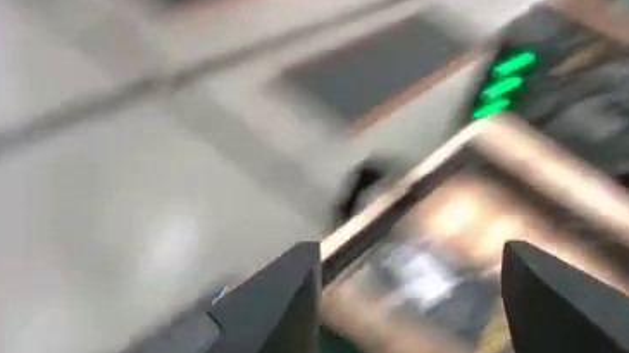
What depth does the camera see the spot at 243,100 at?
244.5cm
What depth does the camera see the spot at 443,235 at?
71.4cm
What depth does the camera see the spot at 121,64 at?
242.9cm
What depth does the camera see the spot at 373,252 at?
65.6cm
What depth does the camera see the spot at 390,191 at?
75.9cm
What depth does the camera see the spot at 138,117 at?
221.6cm
